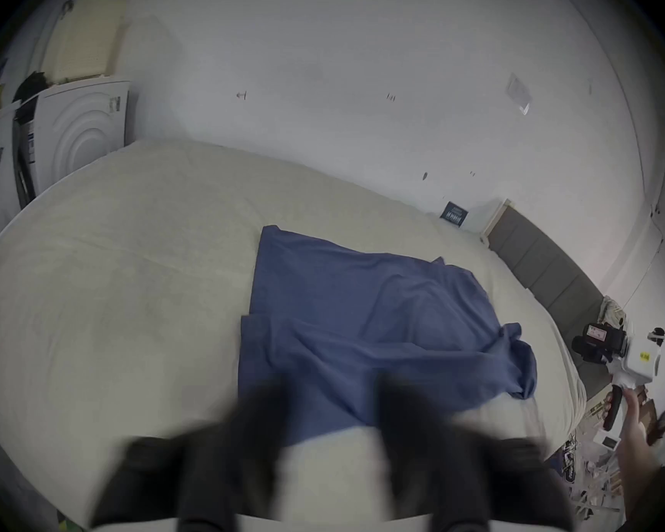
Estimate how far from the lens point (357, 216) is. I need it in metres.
About 0.645m.
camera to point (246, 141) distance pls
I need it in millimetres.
About 875mm.
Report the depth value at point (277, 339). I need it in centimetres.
About 25.8cm.
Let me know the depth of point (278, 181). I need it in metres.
About 0.652m.
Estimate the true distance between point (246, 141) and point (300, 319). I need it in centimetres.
About 95.0cm.
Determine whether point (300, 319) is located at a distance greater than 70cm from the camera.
No.
